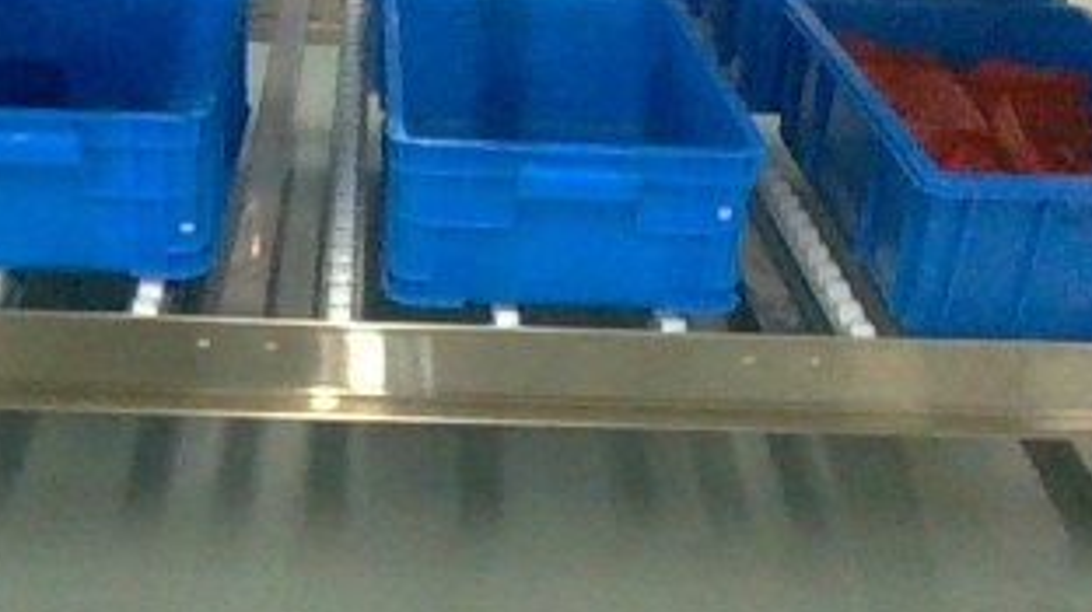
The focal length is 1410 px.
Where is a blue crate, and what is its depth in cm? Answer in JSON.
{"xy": [586, 190], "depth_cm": 120.7}
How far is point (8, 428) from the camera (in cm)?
157.7
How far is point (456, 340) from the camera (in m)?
1.187
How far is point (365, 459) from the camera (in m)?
1.553
